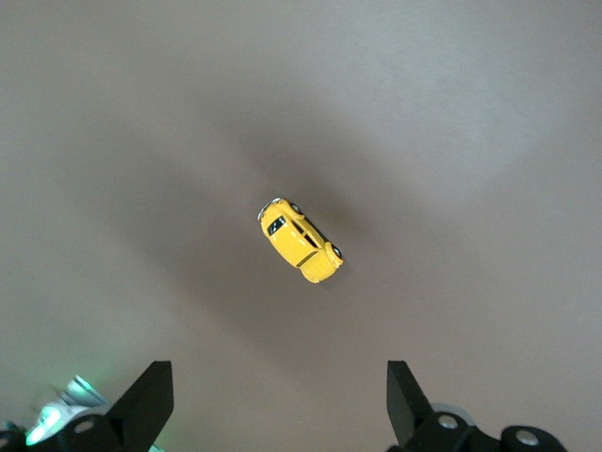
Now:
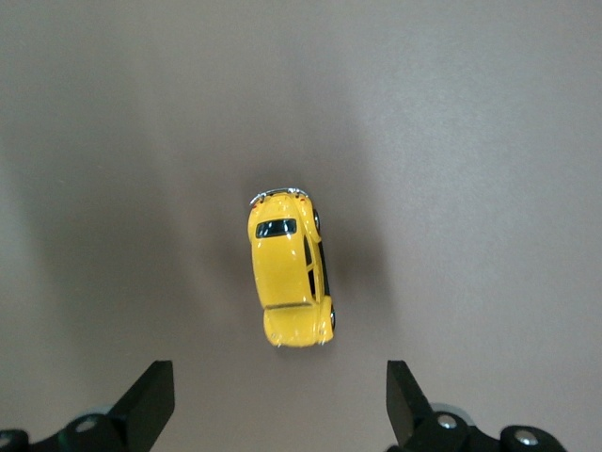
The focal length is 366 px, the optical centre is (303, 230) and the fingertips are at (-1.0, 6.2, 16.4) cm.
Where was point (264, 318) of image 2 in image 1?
[302, 273]
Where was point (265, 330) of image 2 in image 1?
[306, 278]
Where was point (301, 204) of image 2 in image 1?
[281, 205]
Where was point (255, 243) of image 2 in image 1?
[271, 238]
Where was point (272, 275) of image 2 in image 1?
[289, 249]
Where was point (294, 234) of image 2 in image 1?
[286, 222]
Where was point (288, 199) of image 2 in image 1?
[274, 207]
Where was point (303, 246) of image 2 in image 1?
[294, 226]
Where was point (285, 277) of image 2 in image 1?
[295, 246]
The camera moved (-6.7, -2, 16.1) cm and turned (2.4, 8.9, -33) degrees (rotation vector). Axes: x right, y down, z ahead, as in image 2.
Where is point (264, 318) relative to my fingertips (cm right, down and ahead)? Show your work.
Match in image 1: (302, 273)
Lens distortion: small
Without the rotation = (302, 273) rotated by (-2.4, -8.9, 33) degrees = (219, 265)
Parallax in y = 265 - 318 = -53 px
Pixels from centre = 265 - 230 = 35 px
Depth = (focal length * move down - pixels from centre * move ahead) / parallax = (366 * (-2) - 35 * 16.1) / (-53) = (-732 - 563.5) / (-53) = -1295.5 / (-53) = 24.4 cm
Right of the camera = (x - centre x) * depth / focal length = (264 - 303) * 24.4 / 366 = -2.6 cm
Down from the camera = (y - centre y) * depth / focal length = (318 - 230) * 24.4 / 366 = 5.9 cm
Offset = (right, down, depth) - fingertips = (-2.6, 5.9, 24.4) - (-1.0, 6.2, 16.4) = (-1.6, -0.3, 8.0) cm
If I closed now, would that point be between the fingertips? no
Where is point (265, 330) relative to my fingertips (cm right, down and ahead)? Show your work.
Match in image 1: (306, 278)
Lens distortion: small
Without the rotation = (306, 278) rotated by (-2.4, -8.9, 33) degrees = (220, 271)
Parallax in y = 271 - 330 = -59 px
Pixels from centre = 271 - 230 = 41 px
Depth = (focal length * move down - pixels from centre * move ahead) / parallax = (366 * (-2) - 41 * 16.1) / (-59) = (-732 - 660.1) / (-59) = -1392.1 / (-59) = 23.6 cm
Right of the camera = (x - centre x) * depth / focal length = (265 - 303) * 23.6 / 366 = -2.5 cm
Down from the camera = (y - centre y) * depth / focal length = (330 - 230) * 23.6 / 366 = 6.4 cm
Offset = (right, down, depth) - fingertips = (-2.5, 6.4, 23.6) - (-1.0, 6.2, 16.4) = (-1.5, 0.2, 7.2) cm
If I closed now, would that point be between the fingertips? no
